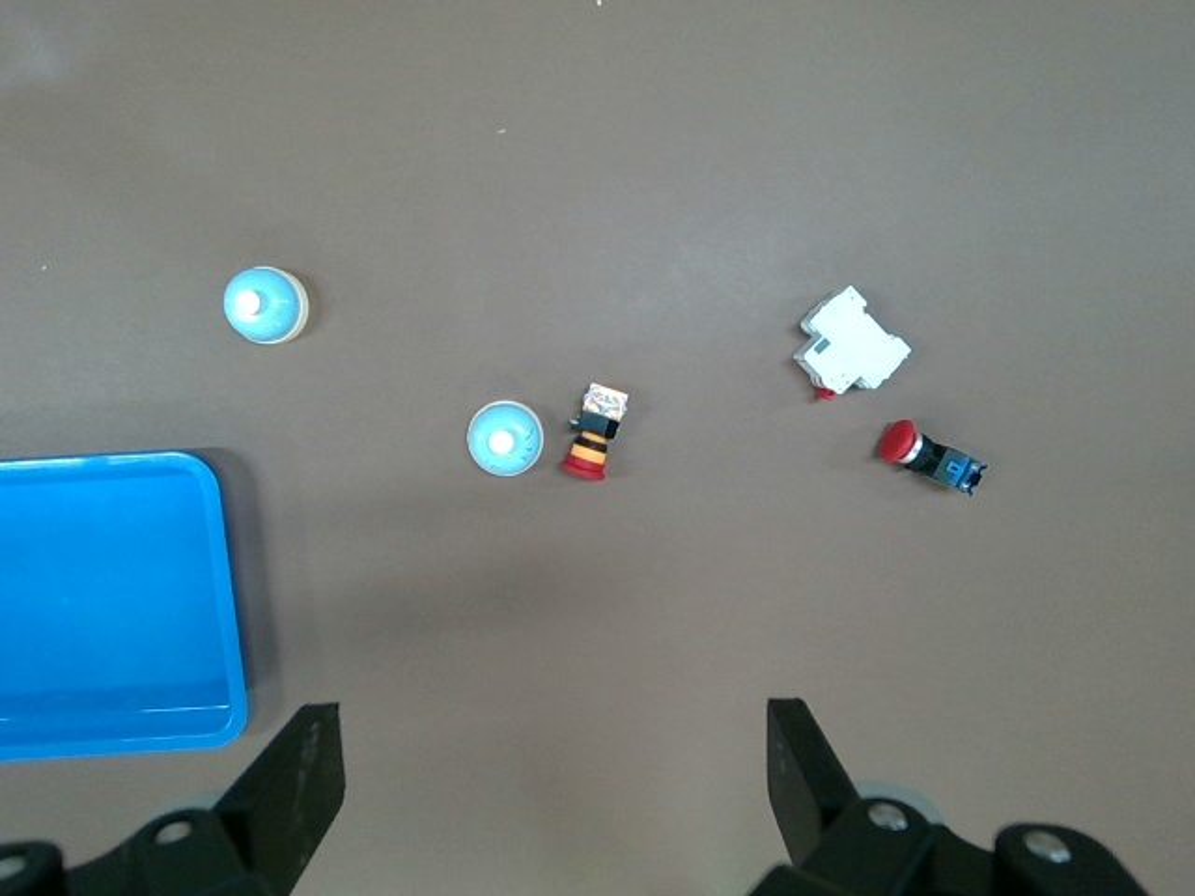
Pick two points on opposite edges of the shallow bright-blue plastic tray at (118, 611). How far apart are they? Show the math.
True span ≈ 26.3 cm
Edges: (109, 457), (124, 753)
Apparent span = √((124 − 109)² + (753 − 457)²) = 296 px
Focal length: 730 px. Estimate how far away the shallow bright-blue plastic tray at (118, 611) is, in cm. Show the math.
Distance from the camera = focal length × true span / apparent span = 730 × 26.3 / 296 = 64.9 cm
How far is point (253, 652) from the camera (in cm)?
64.7
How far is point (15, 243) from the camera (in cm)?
60.6
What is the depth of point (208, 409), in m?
0.62
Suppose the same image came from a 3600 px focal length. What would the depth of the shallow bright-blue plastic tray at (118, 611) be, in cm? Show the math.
Distance from the camera = focal length × true span / apparent span = 3600 × 26.3 / 296 = 319.9 cm
